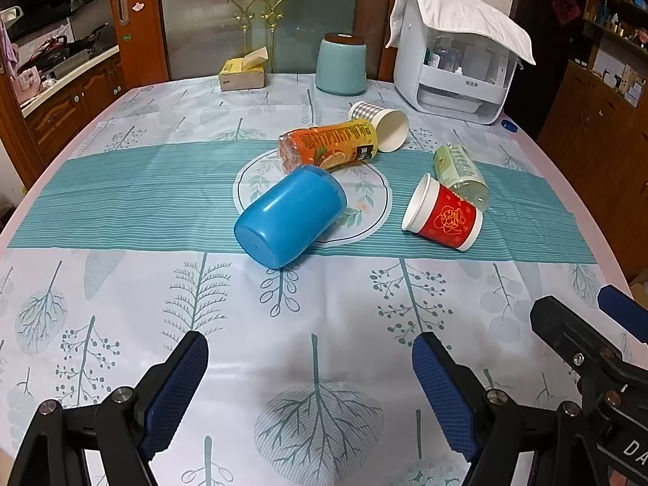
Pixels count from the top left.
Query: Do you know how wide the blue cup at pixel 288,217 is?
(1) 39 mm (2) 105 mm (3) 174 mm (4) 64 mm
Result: (4)
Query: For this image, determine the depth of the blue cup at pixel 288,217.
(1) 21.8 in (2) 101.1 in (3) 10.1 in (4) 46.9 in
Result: (3)
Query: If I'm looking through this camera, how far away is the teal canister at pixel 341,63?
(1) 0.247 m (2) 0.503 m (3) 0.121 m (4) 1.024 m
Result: (2)
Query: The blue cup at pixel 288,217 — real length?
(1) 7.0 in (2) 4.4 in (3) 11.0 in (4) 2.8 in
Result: (2)
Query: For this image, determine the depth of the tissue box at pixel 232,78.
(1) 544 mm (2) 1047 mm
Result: (1)
